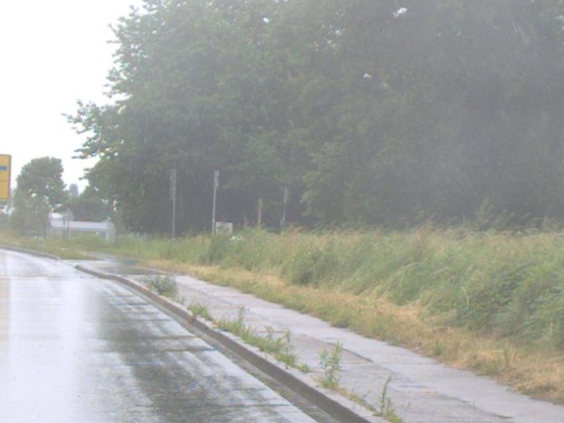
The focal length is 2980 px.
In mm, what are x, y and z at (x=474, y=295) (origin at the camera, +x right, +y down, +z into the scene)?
(2621, 1131, 40621)

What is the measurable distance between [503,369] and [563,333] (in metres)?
1.49

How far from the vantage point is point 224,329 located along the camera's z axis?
136 ft

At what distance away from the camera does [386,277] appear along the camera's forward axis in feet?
166

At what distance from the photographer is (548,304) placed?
109 feet

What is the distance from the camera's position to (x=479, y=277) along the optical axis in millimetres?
42867

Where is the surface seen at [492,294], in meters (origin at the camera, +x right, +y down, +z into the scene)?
(2.59, 1.02, 36.86)

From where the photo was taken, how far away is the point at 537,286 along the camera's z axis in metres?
35.4

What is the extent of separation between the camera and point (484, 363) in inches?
1203

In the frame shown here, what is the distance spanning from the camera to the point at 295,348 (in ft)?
108

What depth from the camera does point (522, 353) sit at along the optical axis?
3077 cm

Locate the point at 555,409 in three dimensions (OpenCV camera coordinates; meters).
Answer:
(2.19, 1.57, 23.93)

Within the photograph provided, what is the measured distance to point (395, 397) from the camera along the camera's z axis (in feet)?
79.3
